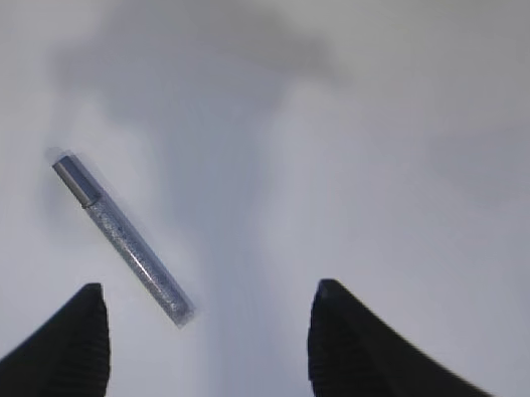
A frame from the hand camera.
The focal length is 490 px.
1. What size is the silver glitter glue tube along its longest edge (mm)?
129 millimetres
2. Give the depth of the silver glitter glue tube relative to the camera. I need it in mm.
301 millimetres
